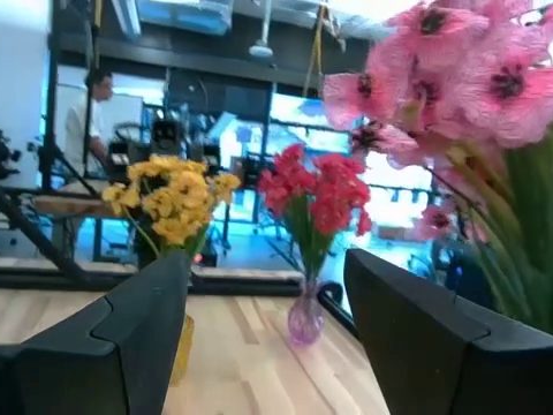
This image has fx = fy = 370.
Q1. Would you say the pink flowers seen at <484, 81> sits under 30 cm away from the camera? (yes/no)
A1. Yes

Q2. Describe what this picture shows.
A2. Yellow, red and pink flowers stand at a light wooden table in front of two dark gripper fingers, with a person and equipment in a bright workspace behind.

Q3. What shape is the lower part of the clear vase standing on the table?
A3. Rounded, like a bulb

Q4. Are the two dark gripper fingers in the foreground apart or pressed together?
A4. Apart

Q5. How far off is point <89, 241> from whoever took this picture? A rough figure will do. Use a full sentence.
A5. The z-distance from the camera to point <89, 241> is 257 cm.

